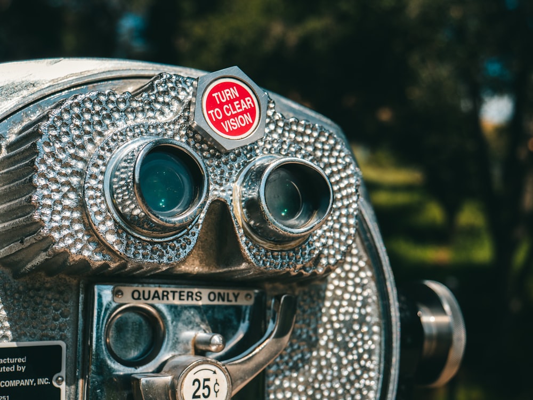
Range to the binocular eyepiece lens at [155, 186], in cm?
51.7
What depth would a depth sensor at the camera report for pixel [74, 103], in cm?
50.2
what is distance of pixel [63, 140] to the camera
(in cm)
49.5
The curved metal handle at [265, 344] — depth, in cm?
55.4
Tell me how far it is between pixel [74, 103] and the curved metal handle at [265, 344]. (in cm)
16.3
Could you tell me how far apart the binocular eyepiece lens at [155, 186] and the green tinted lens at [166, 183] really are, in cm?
0.6
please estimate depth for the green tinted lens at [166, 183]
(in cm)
51.9
